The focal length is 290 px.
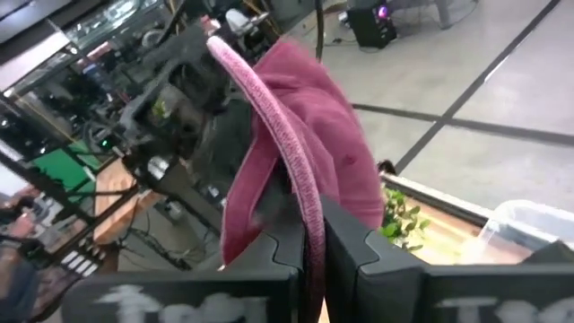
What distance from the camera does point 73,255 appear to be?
1507 mm

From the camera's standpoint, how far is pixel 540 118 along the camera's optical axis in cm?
158.3

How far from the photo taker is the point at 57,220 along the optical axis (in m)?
1.59

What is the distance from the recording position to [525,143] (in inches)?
59.95

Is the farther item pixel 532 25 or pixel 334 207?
pixel 532 25

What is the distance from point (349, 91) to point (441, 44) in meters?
0.89

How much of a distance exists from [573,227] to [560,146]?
4.678ft

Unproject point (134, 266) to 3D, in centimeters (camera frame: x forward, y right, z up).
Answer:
(178.2, -92.3, -65.6)

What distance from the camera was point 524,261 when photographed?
42.7cm

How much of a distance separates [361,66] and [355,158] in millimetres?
3131

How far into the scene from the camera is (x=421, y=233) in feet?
1.96

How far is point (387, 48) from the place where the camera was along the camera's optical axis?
3037 mm

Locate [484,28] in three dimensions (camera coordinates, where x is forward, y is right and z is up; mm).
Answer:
(2420, 1672, 1104)

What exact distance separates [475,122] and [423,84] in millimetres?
604

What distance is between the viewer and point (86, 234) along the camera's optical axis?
152.8 cm

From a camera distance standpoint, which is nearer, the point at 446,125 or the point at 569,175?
the point at 569,175

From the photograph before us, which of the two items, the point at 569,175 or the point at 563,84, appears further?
the point at 563,84

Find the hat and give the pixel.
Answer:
(308, 117)

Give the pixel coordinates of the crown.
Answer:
[332, 135]
